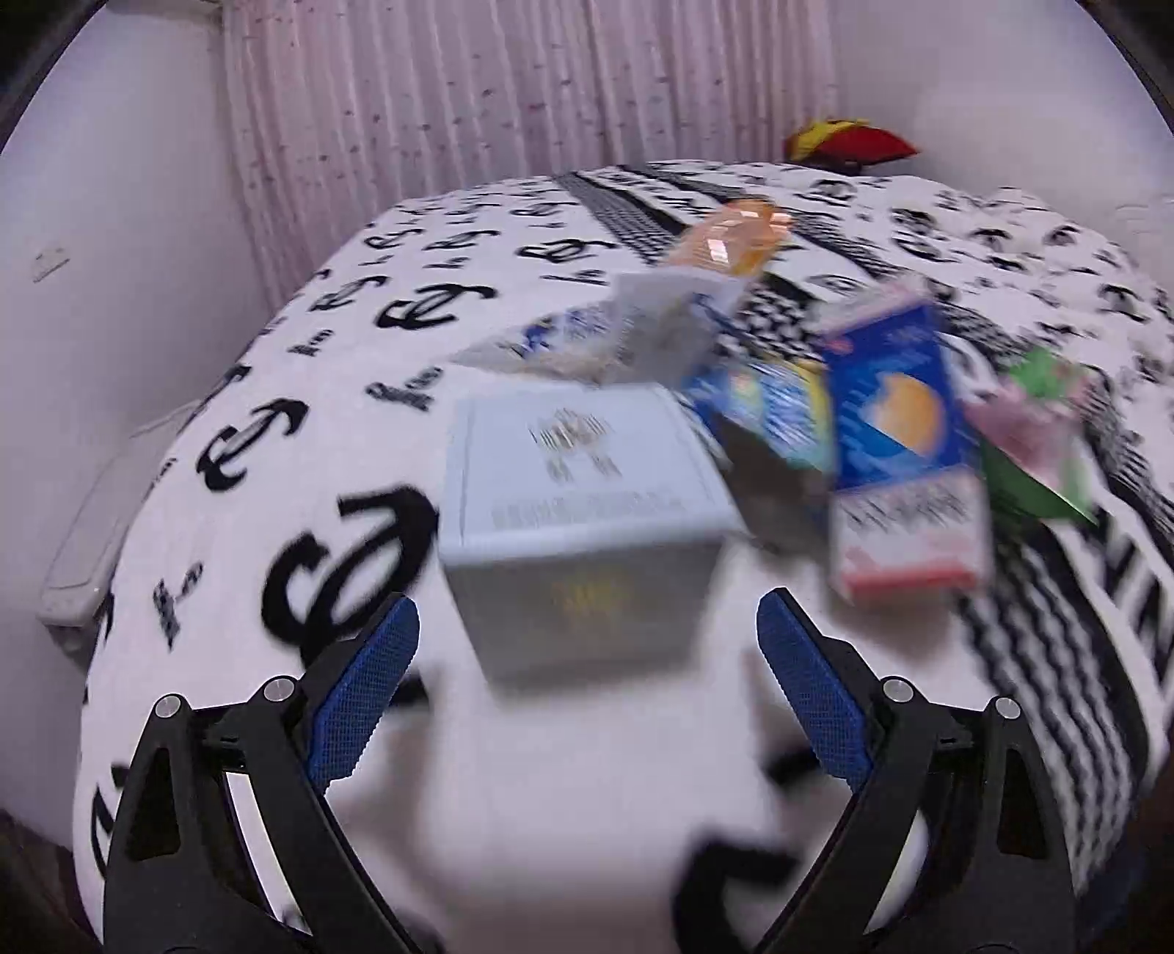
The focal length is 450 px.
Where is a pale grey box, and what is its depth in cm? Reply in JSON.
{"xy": [580, 514], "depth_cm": 9.2}
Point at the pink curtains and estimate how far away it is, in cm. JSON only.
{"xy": [529, 96], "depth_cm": 143.5}
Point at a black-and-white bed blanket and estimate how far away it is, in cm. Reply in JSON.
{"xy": [243, 456], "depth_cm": 23.9}
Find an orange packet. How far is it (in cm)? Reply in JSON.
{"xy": [731, 239], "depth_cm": 18.2}
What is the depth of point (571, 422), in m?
0.115
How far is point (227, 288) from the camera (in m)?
1.349
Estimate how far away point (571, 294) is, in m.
0.355
